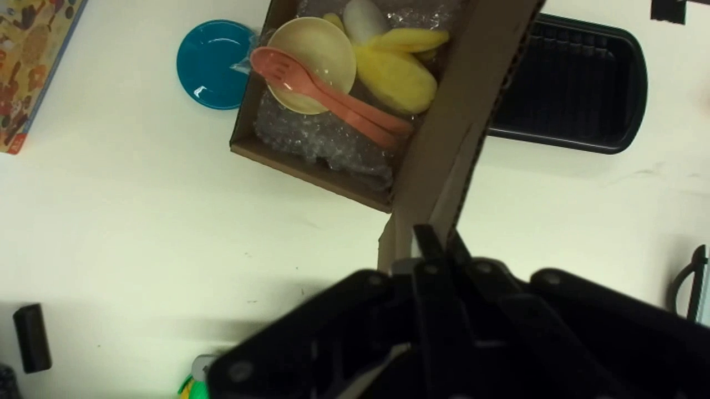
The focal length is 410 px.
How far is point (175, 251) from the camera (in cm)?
45.5
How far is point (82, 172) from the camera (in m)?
0.444
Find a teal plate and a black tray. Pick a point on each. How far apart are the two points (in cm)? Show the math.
Teal plate: at (216, 64), depth ≈ 45.8 cm
Black tray: at (571, 83), depth ≈ 48.6 cm
Offset in the image plane ≈ 41.5 cm
Depth offset = 48.6 - 45.8 = 2.8 cm
Straight-line distance = √(offset in the image plane² + depth offset²) = √(41.5² + 2.8²) = 41.6 cm
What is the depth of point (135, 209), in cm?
45.0
